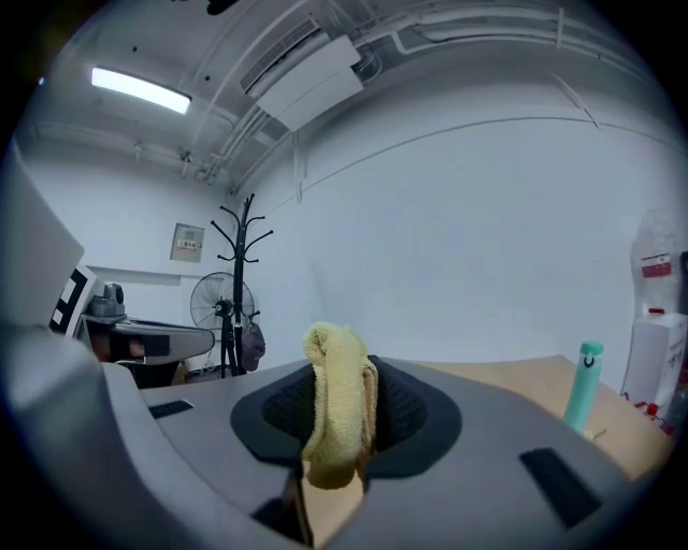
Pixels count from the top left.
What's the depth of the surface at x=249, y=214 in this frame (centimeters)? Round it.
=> 220 centimeters
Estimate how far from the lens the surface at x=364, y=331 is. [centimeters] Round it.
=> 102 centimeters
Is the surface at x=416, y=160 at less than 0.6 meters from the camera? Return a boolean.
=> false
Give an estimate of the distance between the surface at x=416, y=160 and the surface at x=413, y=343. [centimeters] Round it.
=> 116 centimeters
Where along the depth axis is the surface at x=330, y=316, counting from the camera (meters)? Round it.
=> 1.18 meters
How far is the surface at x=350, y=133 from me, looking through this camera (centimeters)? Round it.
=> 126 centimeters
